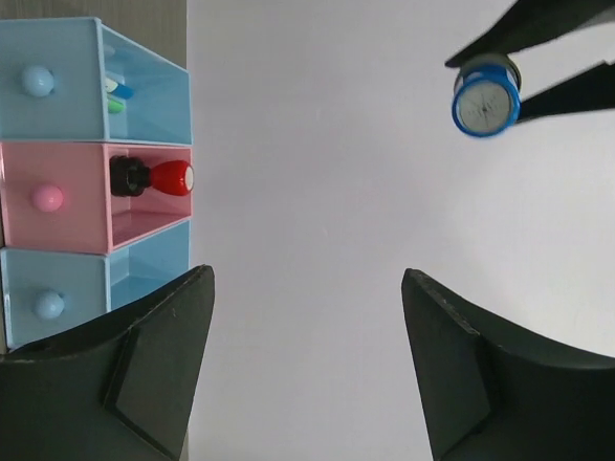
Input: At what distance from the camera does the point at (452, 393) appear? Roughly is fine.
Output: I'd say 10 centimeters.
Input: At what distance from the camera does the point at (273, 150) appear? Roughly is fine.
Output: I'd say 60 centimeters.
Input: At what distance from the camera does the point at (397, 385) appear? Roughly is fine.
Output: I'd say 68 centimeters.
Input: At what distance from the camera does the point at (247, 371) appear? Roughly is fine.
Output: I'd say 69 centimeters.
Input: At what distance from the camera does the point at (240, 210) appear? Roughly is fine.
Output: I'd say 63 centimeters.
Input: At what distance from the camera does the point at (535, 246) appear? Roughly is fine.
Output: I'd say 60 centimeters.
